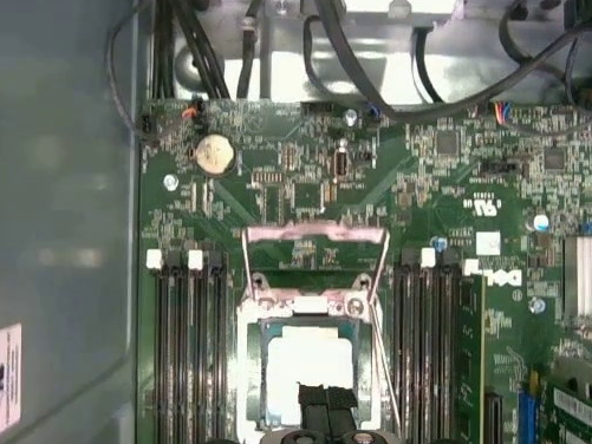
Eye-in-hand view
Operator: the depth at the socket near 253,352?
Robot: Approximately 24.6 centimeters
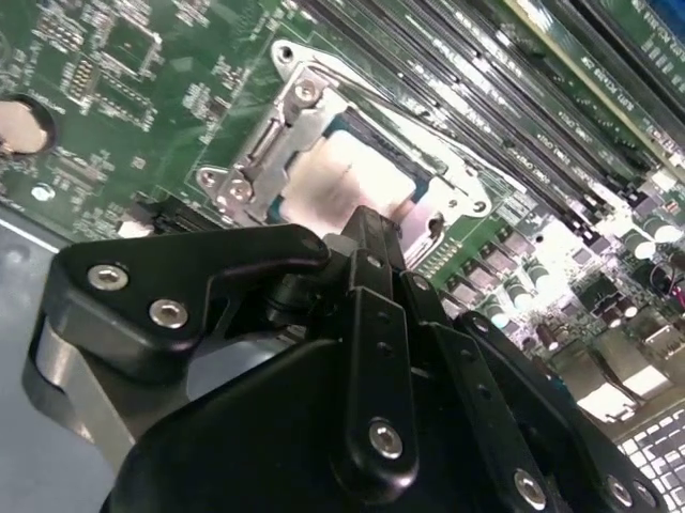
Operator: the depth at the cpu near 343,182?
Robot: Approximately 16.2 centimeters
